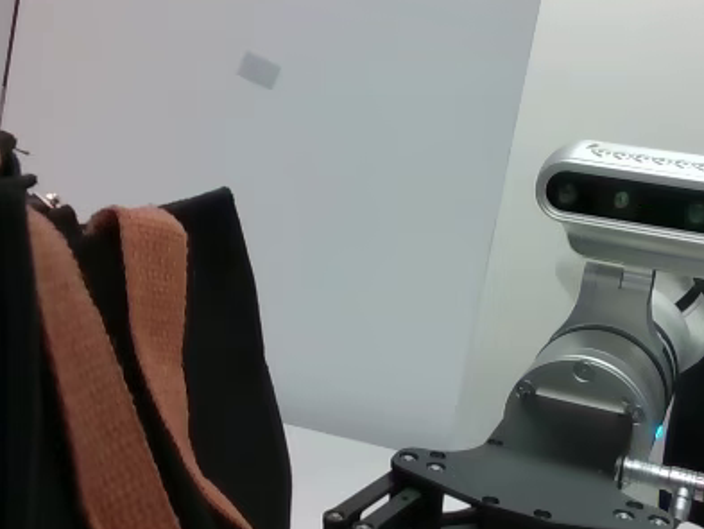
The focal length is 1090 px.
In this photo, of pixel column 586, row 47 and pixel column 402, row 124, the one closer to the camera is pixel column 402, row 124.
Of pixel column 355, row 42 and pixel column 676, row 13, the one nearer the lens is pixel column 355, row 42.
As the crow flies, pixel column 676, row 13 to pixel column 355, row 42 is 114.4 cm.
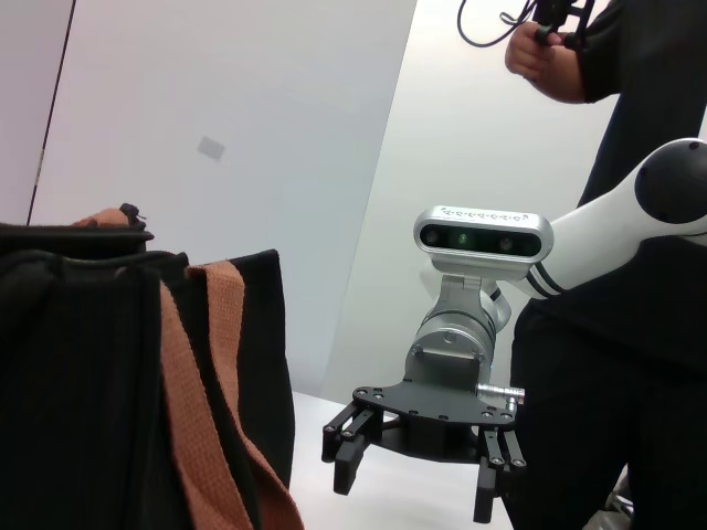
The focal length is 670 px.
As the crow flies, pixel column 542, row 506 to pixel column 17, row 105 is 83.6 cm.
